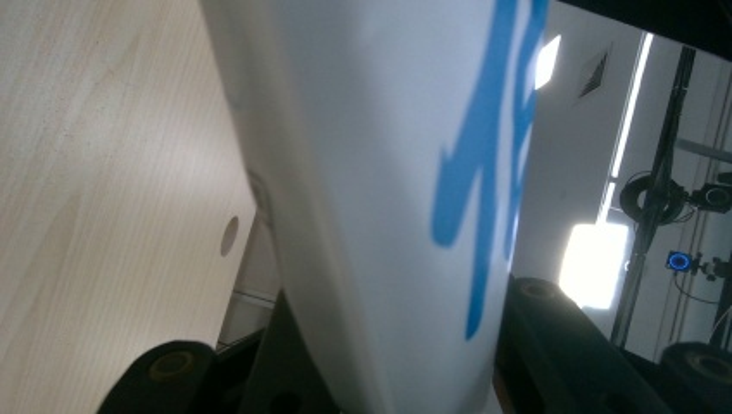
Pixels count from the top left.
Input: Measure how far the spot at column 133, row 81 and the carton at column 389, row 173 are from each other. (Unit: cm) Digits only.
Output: 21.8
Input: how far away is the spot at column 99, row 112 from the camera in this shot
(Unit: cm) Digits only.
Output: 19.0
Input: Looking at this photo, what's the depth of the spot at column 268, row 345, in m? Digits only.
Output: 0.064
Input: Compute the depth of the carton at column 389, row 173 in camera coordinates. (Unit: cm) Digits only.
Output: 5.0
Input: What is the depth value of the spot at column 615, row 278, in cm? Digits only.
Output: 210.7
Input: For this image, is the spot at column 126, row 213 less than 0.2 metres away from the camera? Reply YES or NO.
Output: NO
